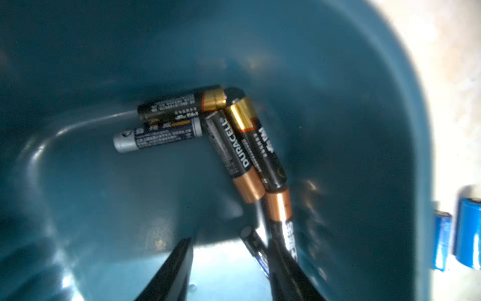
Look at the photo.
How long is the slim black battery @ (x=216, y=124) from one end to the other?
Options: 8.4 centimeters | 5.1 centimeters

5.1 centimeters

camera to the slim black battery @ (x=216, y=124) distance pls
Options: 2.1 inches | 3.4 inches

3.4 inches

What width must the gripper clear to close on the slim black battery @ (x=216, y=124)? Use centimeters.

1.3 centimeters.

